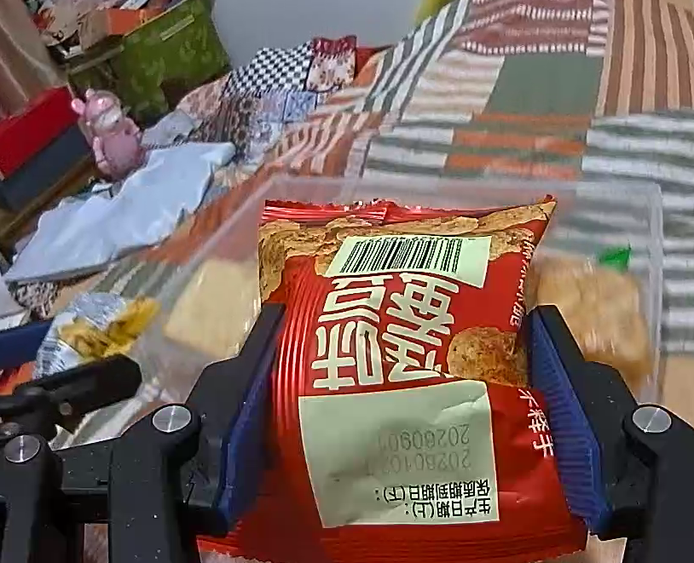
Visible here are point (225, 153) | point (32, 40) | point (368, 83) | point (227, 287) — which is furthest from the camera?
point (32, 40)

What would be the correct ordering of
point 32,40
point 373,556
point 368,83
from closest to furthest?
point 373,556, point 368,83, point 32,40

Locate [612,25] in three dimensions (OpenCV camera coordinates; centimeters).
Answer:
(29.1, -27.5, 47.7)

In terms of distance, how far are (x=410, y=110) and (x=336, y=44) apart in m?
0.629

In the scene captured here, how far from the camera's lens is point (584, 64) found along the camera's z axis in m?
0.461

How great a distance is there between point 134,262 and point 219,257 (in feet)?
0.688

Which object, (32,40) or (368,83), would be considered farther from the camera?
(32,40)

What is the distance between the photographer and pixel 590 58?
0.464 m

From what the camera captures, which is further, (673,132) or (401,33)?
(401,33)

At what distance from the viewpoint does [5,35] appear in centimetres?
140.7

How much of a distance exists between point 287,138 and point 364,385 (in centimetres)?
55.5

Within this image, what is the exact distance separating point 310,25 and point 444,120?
1414 mm

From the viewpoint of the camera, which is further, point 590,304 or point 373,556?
point 590,304

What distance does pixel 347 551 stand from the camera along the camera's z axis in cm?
9.6

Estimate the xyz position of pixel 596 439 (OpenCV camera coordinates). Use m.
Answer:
(0.038, 0.026, 0.074)

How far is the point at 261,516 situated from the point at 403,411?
3.7 cm

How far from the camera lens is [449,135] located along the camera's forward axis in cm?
46.1

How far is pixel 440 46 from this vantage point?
0.591 m

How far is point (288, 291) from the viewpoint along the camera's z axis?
4.61 inches

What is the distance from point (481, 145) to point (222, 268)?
0.263 meters

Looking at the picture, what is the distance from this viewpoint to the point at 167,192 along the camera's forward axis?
0.869m

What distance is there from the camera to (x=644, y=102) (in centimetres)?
40.1

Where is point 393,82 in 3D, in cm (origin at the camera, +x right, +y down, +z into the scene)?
(5.4, -23.8, 59.8)
